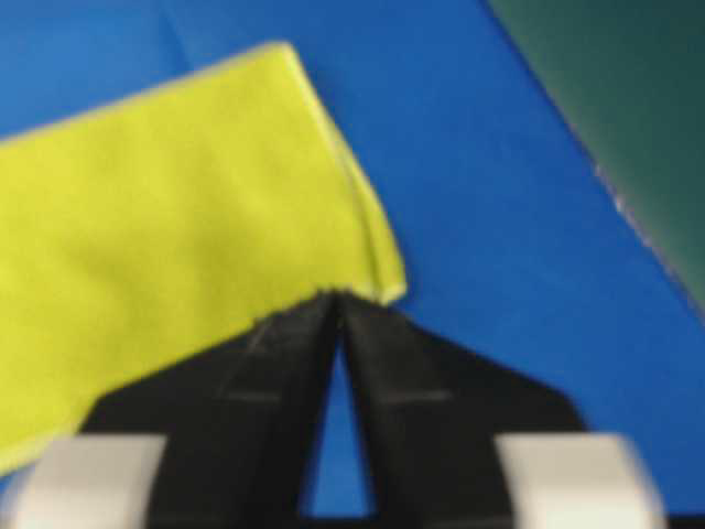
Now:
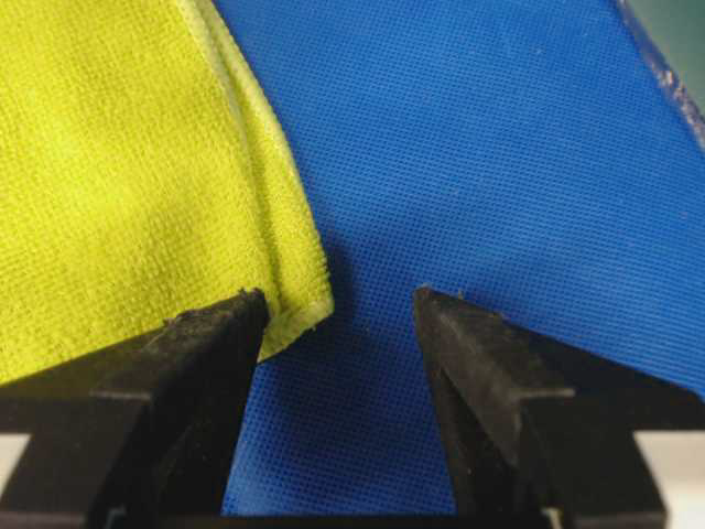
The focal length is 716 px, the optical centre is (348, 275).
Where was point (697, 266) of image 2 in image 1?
[618, 277]
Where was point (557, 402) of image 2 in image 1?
on the gripper
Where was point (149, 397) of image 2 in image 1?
on the gripper
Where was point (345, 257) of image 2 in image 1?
[416, 266]
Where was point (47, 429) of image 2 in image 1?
on the gripper
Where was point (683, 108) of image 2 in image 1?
[610, 190]
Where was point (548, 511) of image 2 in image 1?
on the gripper
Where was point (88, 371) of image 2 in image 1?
on the gripper
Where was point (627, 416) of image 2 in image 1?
on the gripper
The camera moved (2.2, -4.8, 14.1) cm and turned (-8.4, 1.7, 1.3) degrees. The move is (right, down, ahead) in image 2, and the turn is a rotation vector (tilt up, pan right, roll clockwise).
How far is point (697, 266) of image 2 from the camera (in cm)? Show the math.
In image 1: (618, 277)
Lens distortion: small
Corrected for the turn = (618, 277) rotated by (8.4, -1.7, -1.3) degrees = (596, 166)
Disparity in x = 596 - 697 = -101 px
Pixels from centre = 596 - 348 = 248 px
Depth = (focal length * move right - pixels from centre * move ahead) / disparity = (716 * 2.2 - 248 * 14.1) / (-101) = (1575.2 - 3496.8) / (-101) = -1921.6 / (-101) = 19.0 cm
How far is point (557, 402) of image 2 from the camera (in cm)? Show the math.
In image 1: it moves with the camera, so can't triangulate
Depth ~ 8.5 cm
